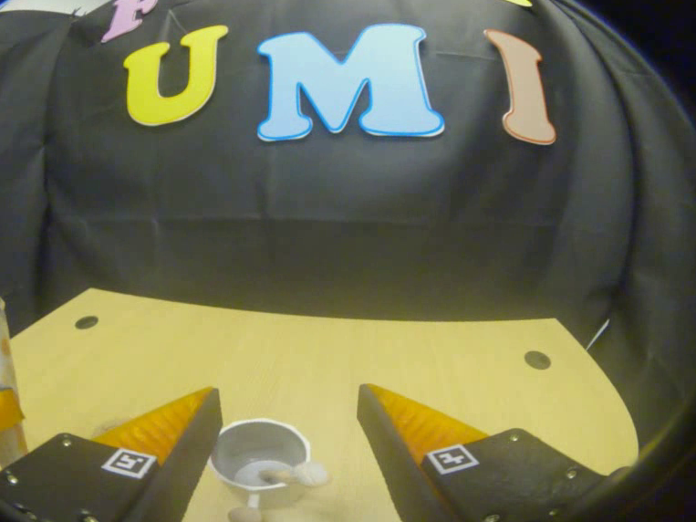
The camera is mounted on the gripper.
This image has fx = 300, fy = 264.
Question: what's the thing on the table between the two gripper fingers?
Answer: it's a small round grey container with a white rim and something pale sticking out of it.

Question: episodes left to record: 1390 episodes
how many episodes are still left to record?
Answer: there are 1390 episodes left to record.

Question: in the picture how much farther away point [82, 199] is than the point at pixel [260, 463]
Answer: Around 32.2 cm.

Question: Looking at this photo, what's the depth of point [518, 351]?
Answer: Around 39.5 cm.

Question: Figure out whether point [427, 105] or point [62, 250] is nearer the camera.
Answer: Point [427, 105].

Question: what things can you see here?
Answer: there's a light wooden table, a small round container, a gripper with two fingers, a black cloth backdrop and some colorful letters.

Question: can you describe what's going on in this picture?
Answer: a two-fingered gripper with orange pads is held open over a light wooden table with a small round container between its fingers, in front of a black cloth with colorful letters on it.

